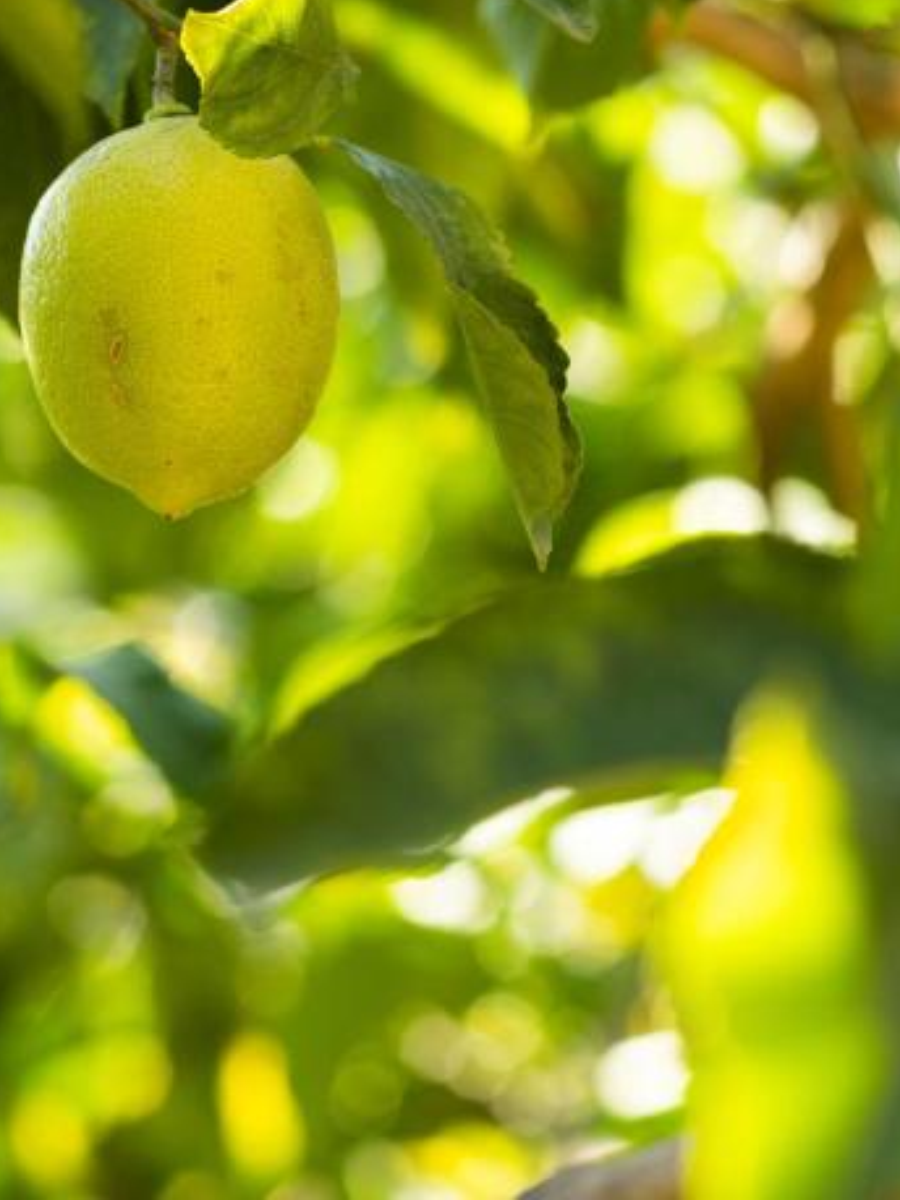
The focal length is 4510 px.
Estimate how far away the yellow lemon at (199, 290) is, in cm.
83.6
